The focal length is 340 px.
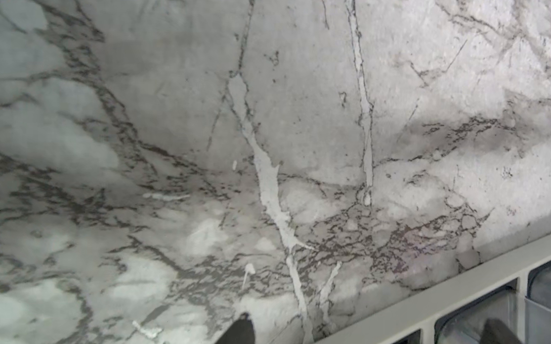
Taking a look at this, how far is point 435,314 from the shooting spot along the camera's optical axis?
0.157 m

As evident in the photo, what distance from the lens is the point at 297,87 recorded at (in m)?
0.141

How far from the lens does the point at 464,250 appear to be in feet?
0.599

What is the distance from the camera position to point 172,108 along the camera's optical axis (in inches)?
5.12

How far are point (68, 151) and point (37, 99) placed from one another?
1.6 centimetres

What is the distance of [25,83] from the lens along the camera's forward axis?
0.119 metres

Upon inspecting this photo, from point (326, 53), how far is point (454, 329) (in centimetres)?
14.4

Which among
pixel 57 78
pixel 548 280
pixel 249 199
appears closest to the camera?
pixel 57 78

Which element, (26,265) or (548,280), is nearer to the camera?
(26,265)

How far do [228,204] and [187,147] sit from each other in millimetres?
25

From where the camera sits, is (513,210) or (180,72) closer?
(180,72)

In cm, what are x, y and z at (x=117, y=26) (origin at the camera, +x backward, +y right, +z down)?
(-12.2, -4.8, -4.4)

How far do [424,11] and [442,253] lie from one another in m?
0.123

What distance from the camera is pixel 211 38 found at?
0.425 feet

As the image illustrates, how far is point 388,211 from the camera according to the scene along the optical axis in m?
0.163

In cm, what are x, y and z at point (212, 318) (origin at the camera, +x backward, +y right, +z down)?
(-14.6, -2.2, 5.3)

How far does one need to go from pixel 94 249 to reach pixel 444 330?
0.155m

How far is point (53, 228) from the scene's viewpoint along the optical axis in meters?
0.127

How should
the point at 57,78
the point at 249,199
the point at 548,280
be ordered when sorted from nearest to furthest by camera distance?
the point at 57,78 → the point at 249,199 → the point at 548,280

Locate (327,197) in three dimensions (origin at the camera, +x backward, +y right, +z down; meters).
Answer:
(-0.153, 0.024, 0.011)

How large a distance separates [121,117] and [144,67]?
0.017 m

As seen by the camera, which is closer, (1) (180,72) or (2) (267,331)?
(1) (180,72)

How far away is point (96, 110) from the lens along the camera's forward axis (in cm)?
12.5
